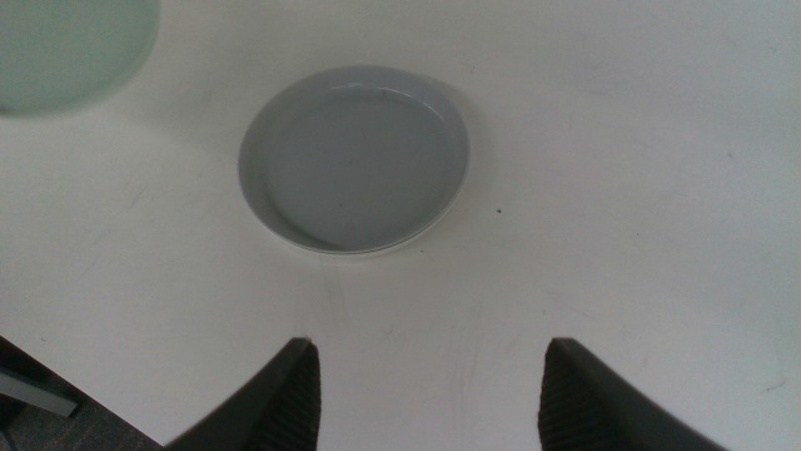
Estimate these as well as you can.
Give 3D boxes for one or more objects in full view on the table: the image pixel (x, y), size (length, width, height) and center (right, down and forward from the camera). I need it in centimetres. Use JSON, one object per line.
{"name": "gray round tray", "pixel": [354, 159], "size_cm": [17.8, 17.5, 2.1], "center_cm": [-3.6, -5.8, 46.3]}

